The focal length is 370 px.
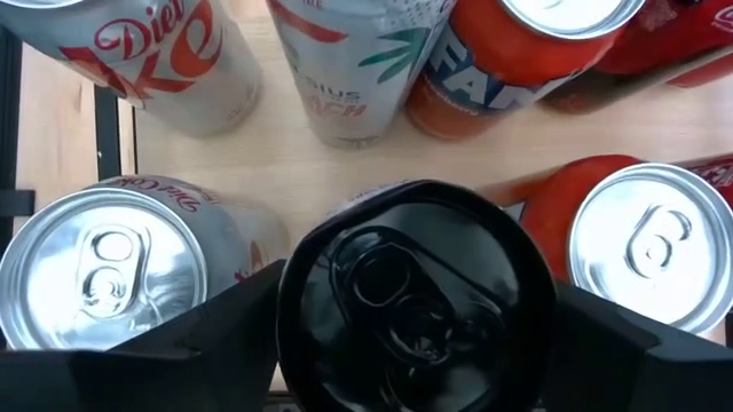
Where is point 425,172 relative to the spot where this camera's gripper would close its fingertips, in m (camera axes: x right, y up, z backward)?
(0.028, 0.041, -0.120)

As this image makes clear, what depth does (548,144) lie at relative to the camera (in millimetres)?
235

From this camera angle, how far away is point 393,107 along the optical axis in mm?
161

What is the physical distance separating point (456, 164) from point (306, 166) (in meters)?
0.092

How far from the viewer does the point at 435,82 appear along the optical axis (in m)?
0.164

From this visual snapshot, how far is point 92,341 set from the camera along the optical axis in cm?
9.6

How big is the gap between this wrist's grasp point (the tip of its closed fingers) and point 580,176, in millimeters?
67

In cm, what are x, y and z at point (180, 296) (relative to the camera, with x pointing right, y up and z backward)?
(-5.0, -2.4, -10.0)

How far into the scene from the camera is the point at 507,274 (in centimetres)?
8.4

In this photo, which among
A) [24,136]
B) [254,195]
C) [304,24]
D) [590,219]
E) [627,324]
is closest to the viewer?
[627,324]

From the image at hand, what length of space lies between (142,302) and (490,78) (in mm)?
133

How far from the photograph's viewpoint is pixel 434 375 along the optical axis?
0.082 m

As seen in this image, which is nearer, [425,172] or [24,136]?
[425,172]

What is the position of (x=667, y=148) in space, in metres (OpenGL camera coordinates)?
(0.198, 0.039, -0.239)

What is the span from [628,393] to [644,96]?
0.251 metres

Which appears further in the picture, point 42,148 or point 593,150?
point 42,148

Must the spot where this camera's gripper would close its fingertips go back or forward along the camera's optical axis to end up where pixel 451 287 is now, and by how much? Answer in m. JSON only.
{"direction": "back", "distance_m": 0.026}

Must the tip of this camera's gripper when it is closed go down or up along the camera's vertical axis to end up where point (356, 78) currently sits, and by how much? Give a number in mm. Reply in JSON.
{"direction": "up", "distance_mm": 58}

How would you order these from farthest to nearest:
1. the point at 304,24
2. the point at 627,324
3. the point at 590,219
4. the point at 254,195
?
the point at 254,195, the point at 590,219, the point at 304,24, the point at 627,324

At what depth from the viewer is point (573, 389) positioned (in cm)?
7.4

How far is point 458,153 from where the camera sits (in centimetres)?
23.1

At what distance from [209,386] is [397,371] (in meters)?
0.040

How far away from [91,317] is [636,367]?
0.121 meters

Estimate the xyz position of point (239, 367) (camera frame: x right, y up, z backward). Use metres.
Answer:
(-0.025, -0.032, -0.074)

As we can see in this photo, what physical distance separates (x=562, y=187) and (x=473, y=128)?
8.4 cm

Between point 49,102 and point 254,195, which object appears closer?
point 254,195

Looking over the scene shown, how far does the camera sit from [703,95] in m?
0.243
